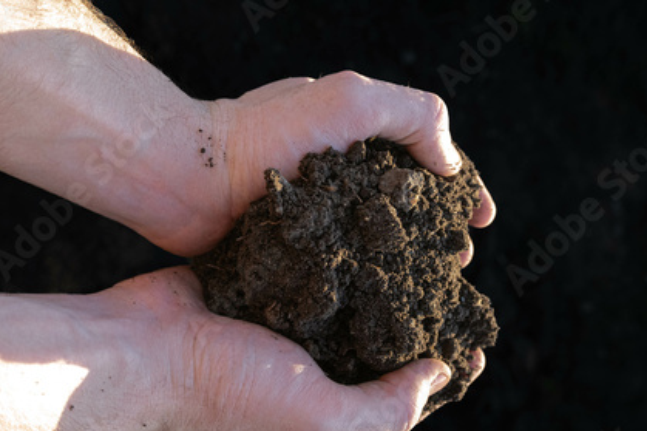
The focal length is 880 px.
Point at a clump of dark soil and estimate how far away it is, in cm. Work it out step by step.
Position in the image: (357, 266)
Opposite edges: (227, 235), (487, 300)
Apparent size = sqrt((487 - 227)^2 + (300 - 235)^2) = 268 px
Actual size: about 12.5 cm
Distance = focal length * actual size / apparent size = 880 * 12.5 / 268 = 41.0 cm
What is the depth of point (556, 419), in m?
0.566
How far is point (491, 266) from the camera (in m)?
0.564
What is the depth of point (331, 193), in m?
0.403
